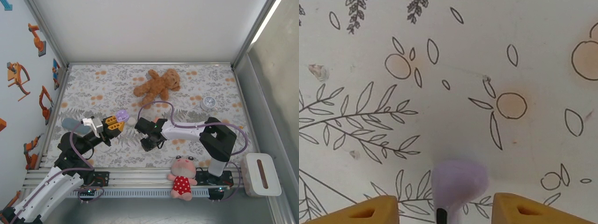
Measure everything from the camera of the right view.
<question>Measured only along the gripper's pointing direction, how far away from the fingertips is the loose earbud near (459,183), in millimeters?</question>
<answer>11 mm</answer>
